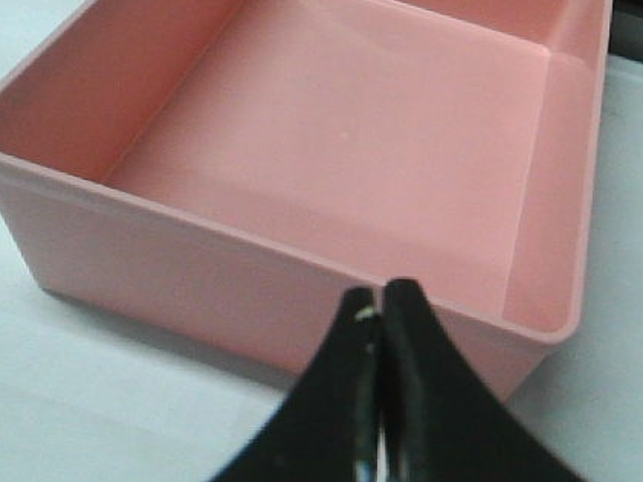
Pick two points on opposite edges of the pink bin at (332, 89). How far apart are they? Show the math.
Actual size ≈ 23.8 cm
Edges: (55, 33), (591, 185)
Size in the image = √((591 - 55)² + (185 - 33)²) = 557 px
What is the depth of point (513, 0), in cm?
52.7
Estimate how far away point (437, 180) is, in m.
0.434
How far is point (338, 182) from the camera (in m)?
0.420
